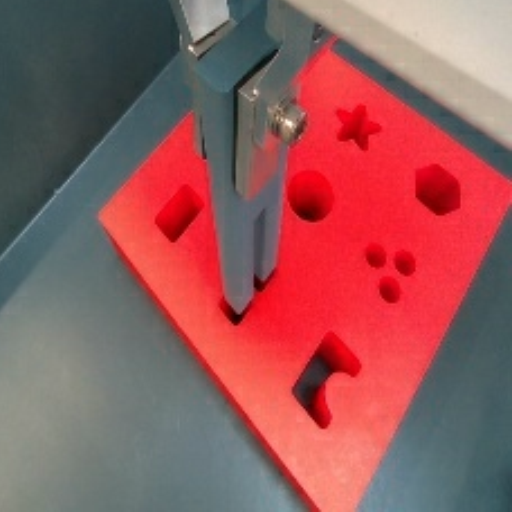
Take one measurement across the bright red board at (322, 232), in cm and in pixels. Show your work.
Real size ~ 22.7 cm
Endpoints: (215, 376), (413, 112)
Apparent size = sqrt((413 - 215)**2 + (376 - 112)**2) = 330 px
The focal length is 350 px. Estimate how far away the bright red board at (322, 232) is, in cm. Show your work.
Distance from the camera = focal length * real size / apparent size = 350 * 22.7 / 330 = 24.1 cm
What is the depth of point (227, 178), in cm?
14.8
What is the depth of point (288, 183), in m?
0.274
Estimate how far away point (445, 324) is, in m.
0.227
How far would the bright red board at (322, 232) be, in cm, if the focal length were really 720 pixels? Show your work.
Distance from the camera = focal length * real size / apparent size = 720 * 22.7 / 330 = 49.5 cm
